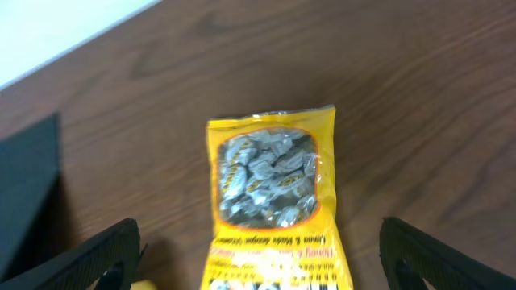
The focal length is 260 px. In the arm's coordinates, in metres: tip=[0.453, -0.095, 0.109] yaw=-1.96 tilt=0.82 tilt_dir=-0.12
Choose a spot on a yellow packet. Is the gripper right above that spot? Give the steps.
Yellow packet: at (276, 252)
Where the gripper would land: (292, 240)
Offset right in the picture ≈ -0.011 m
Offset up in the picture ≈ -0.008 m
Picture right, in the arm's axes = (cos(yaw), sin(yaw)) = (cos(-1.96), sin(-1.96)) = (-0.379, -0.925)
Picture up, in the arm's axes = (-sin(yaw), cos(yaw)) = (0.925, -0.379)
Move = offset right × picture right + offset up × picture up = -0.011 × (-0.379, -0.925) + (-0.008) × (0.925, -0.379) = (-0.003, 0.013) m
New position = tip + move = (0.453, -0.095) + (-0.003, 0.013) = (0.450, -0.082) m
Distance to move = √((-0.003)² + 0.013²) = 0.013 m
Lined up (within 0.02 m)? 0.013 < 0.02, so yes
